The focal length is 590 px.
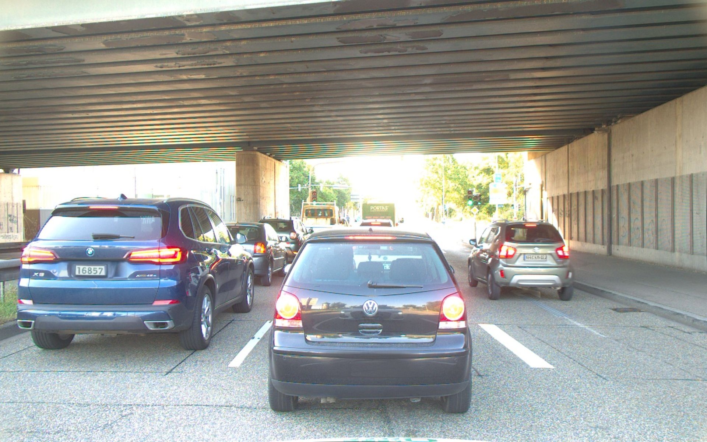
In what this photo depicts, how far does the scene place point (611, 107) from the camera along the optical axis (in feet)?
69.0

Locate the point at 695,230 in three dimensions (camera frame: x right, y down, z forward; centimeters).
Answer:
(877, 33, 1551)

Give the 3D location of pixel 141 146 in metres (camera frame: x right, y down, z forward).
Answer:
(-10.84, -3.39, 29.59)

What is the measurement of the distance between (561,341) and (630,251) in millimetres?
13751

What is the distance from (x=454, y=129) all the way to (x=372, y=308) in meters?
21.9

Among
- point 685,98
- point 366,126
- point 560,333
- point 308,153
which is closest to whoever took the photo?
point 560,333

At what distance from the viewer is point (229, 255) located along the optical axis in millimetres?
8509

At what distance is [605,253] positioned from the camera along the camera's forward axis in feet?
73.4

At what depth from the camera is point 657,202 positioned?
57.9 feet

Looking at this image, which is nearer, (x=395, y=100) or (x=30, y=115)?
(x=395, y=100)

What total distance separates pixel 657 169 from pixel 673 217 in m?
1.79

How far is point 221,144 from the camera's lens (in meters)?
31.3

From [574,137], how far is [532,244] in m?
19.1

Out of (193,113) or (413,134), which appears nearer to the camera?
(193,113)

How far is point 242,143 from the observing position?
102 feet

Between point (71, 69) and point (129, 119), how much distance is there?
7087 millimetres

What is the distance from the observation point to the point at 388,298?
14.2ft

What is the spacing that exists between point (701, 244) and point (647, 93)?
516 centimetres

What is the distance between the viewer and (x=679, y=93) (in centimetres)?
1859

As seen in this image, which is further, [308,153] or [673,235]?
[308,153]

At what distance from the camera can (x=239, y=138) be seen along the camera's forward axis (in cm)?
2758

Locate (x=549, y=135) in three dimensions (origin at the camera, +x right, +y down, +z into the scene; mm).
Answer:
(9054, -3706, 28322)

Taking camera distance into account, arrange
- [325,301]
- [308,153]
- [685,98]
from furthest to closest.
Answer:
[308,153] → [685,98] → [325,301]
